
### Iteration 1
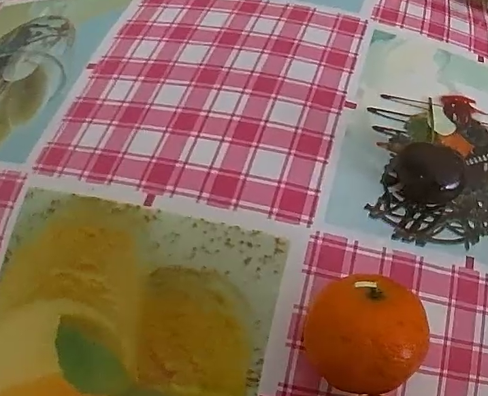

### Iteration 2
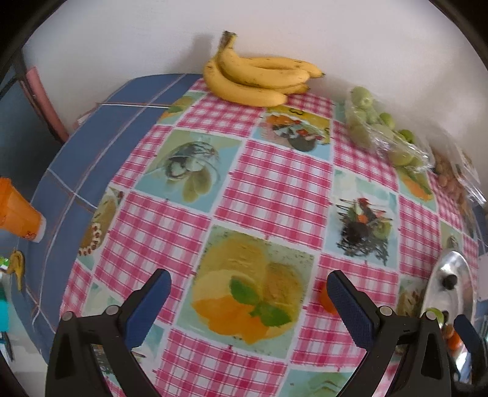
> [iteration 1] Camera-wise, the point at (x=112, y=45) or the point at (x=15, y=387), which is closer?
The point at (x=15, y=387).
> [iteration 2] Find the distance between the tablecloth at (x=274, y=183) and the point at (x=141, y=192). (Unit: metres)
0.167 m.
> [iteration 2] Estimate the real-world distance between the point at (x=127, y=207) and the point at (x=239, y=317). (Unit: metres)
0.183 m.
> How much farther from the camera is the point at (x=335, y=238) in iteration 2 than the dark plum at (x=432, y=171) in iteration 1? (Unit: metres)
0.055 m.
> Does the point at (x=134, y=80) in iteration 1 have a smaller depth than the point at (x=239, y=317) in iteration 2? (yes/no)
No.
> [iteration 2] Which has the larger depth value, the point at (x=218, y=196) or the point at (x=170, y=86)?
The point at (x=170, y=86).
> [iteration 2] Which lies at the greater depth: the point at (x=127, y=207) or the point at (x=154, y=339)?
The point at (x=127, y=207).
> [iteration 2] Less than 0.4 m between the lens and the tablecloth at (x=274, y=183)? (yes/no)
Yes.
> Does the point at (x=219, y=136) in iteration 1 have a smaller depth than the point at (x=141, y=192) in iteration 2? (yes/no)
Yes.
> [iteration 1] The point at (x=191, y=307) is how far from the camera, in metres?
0.135 m.
